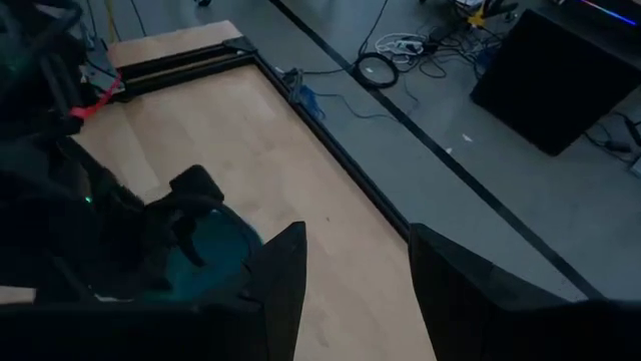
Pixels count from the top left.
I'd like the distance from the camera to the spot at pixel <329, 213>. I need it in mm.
Roughly 562 mm.
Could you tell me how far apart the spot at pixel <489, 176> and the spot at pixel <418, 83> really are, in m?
Roughly 0.756 m.
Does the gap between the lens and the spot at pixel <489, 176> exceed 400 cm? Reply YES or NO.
NO.
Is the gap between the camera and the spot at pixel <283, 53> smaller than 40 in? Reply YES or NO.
NO.
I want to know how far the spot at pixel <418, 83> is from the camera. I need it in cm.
Roughly 206.8 cm.
